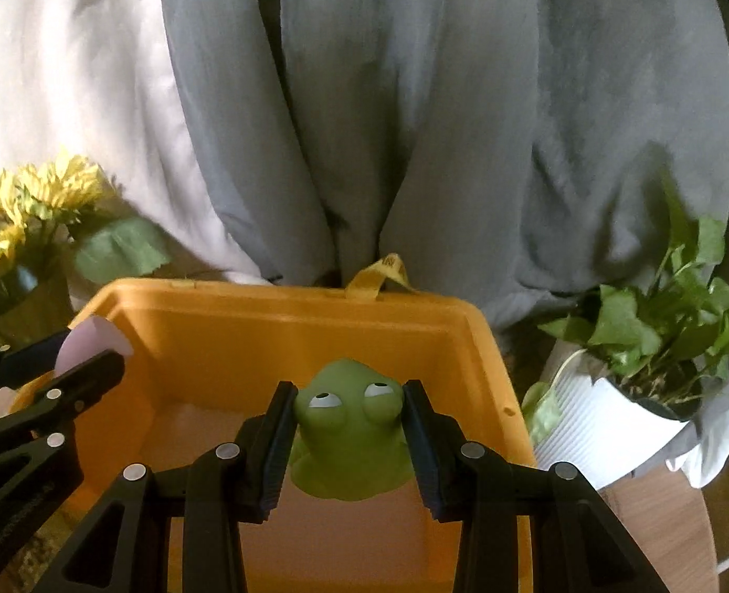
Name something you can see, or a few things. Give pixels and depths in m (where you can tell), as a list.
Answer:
- squishy green frog toy (350, 430): 0.096 m
- white pot (622, 405)

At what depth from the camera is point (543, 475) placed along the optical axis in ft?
0.214

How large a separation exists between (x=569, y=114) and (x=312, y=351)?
11.82 inches

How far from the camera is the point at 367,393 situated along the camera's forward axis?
0.101 meters

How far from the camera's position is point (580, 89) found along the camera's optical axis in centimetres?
18.7

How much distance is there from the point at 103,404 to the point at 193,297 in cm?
11.8

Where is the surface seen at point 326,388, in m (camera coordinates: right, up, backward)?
(-0.012, -0.030, -0.102)

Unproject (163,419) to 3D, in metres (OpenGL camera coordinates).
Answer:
(-0.195, -0.120, -0.255)

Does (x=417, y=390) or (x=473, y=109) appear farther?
(x=473, y=109)

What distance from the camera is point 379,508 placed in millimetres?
218

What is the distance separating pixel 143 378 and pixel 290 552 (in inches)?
7.70

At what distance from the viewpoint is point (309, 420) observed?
0.096 m

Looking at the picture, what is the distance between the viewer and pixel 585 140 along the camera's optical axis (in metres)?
0.208

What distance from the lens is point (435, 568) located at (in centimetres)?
16.2

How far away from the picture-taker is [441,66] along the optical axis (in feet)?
0.513

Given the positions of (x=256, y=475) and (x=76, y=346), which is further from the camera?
(x=76, y=346)

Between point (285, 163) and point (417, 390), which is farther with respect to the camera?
point (285, 163)

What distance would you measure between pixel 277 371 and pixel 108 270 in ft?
0.559
